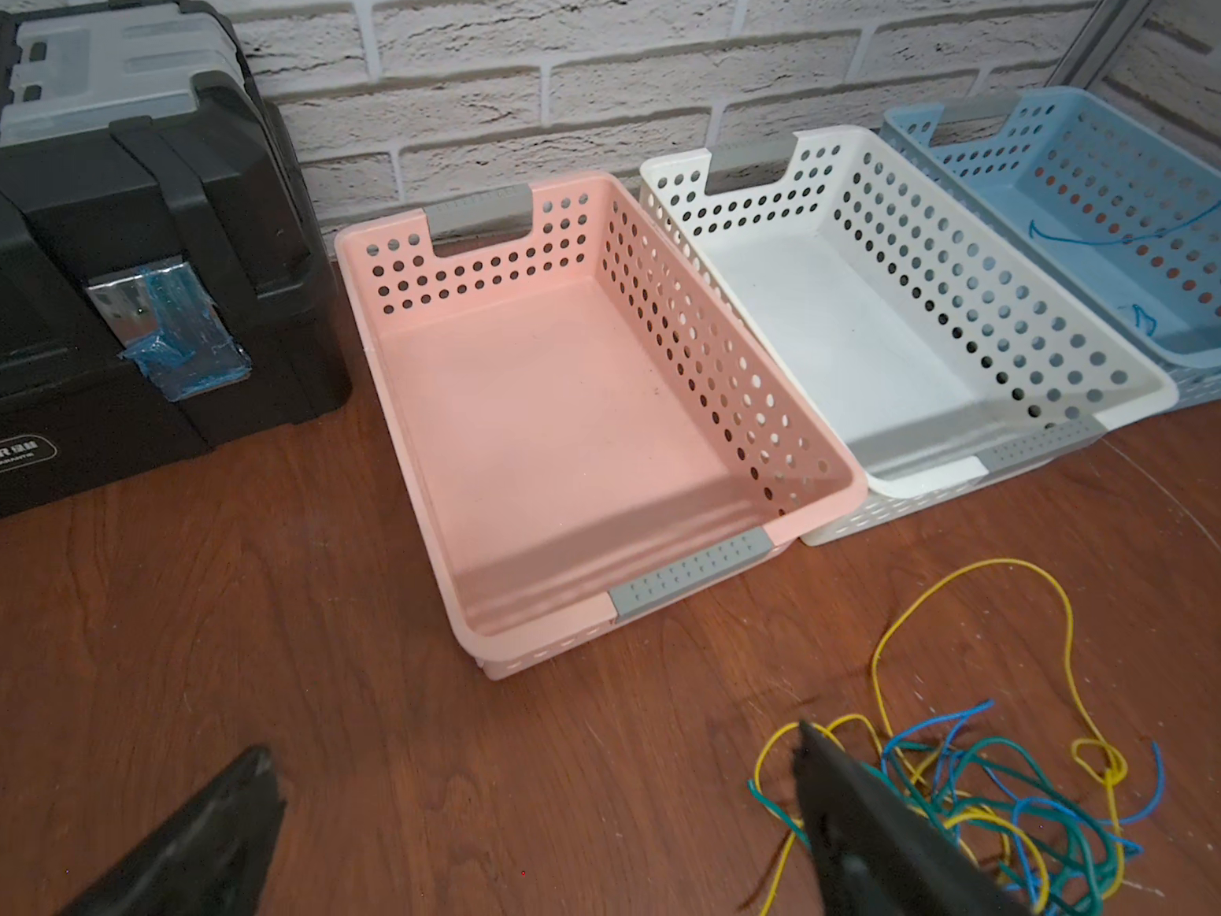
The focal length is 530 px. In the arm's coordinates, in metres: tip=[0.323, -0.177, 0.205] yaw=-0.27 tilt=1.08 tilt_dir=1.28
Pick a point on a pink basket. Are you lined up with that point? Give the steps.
Pink basket: pixel (619, 458)
Going straight down, the gripper lands at: (530, 818)
Error right in the image ~ 0.058 m
Error up in the image ~ 0.190 m
Image right, in the arm's axes = (cos(yaw), sin(yaw)) = (cos(-0.27), sin(-0.27)) = (0.964, -0.267)
Image up, in the arm's axes = (-sin(yaw), cos(yaw)) = (0.267, 0.964)
Move = error right * image right + error up * image up = 0.058 * (0.964, -0.267) + 0.190 * (0.267, 0.964) = (0.107, 0.168) m
New position = tip + move = (0.323, -0.177) + (0.107, 0.168) = (0.430, -0.009) m
Length of the move = sqrt(0.107**2 + 0.168**2) = 0.199 m
Lined up (within 0.02 m)? 0.199 >= 0.02, so no
